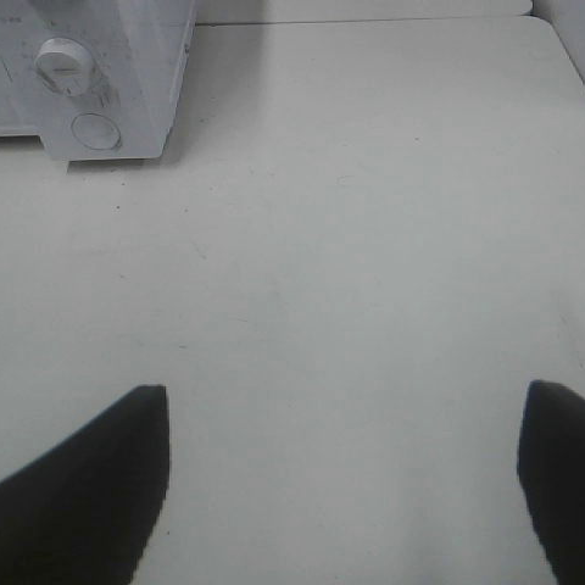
Query: In a horizontally flipped print of this photo, which half, left or right, should you tell a friend to check for the part of the microwave seen at x=74, y=73?
Result: right
Query: Relative to the gripper in the camera image, which side does the round button seen at x=94, y=131 occupy, left or right?
Result: left
Query: To tow the round button seen at x=94, y=131 toward the nearer side edge of the picture, do you pull it right?
Result: no
